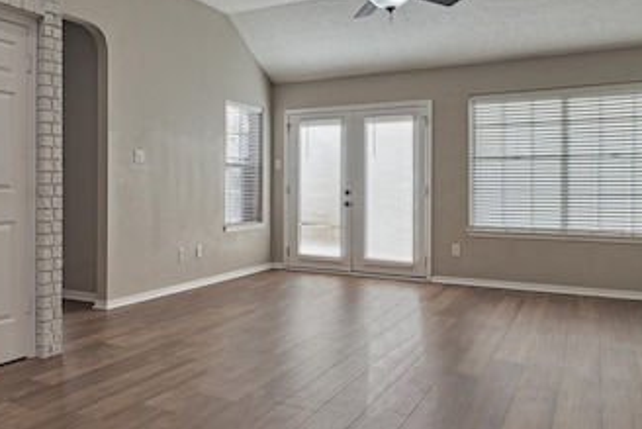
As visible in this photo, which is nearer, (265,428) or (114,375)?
(265,428)

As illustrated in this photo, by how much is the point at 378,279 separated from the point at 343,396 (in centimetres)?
415

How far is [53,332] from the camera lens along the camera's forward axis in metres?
3.85

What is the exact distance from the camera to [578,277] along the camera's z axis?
22.0 ft

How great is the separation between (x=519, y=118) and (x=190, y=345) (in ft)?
15.0

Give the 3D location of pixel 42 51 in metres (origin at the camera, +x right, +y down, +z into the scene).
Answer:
(-1.79, -1.04, 3.70)

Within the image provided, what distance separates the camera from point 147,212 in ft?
18.5

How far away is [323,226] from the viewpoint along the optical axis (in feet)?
25.9

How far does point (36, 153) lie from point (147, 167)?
188cm

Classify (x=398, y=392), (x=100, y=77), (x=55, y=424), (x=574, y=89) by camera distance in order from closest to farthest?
(x=55, y=424), (x=398, y=392), (x=100, y=77), (x=574, y=89)

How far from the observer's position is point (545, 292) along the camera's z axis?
6.74m

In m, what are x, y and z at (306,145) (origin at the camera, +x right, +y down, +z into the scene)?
(-0.22, -0.90, 7.96)

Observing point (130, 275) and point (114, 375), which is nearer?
point (114, 375)

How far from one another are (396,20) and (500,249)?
276cm

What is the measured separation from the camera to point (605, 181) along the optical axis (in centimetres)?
663

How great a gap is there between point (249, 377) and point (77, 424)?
106 centimetres

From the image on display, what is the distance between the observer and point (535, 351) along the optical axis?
14.4 feet

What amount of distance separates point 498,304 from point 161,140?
3574mm

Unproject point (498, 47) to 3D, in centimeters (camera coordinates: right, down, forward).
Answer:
(187, -180, 673)

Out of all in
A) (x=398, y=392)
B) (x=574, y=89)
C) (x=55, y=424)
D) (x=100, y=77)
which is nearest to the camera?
(x=55, y=424)

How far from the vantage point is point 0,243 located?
3.59 m

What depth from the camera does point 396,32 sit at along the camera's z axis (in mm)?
6670

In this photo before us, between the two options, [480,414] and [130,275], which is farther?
[130,275]
